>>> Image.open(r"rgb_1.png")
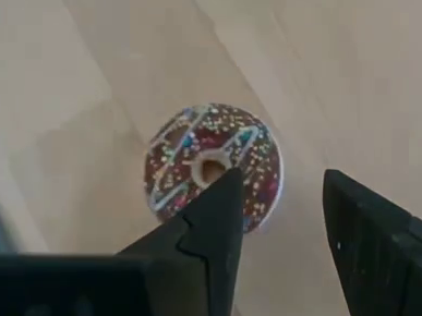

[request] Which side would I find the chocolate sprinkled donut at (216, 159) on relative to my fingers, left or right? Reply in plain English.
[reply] To grasp the chocolate sprinkled donut at (216, 159), the jaws have to slide left.
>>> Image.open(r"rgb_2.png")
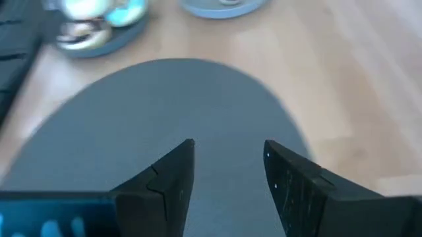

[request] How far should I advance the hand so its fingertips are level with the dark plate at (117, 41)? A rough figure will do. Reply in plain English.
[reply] Along the tool axis, the dark plate at (117, 41) sits beyond the tool tip by 280 mm.
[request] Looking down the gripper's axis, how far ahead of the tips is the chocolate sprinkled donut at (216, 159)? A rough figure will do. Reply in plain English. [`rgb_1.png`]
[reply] The approach depth from the fingertips to the chocolate sprinkled donut at (216, 159) is about 15 mm.
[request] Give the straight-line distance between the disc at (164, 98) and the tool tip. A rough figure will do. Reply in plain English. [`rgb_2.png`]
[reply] The distance from the fingertips to the disc at (164, 98) is 203 mm.
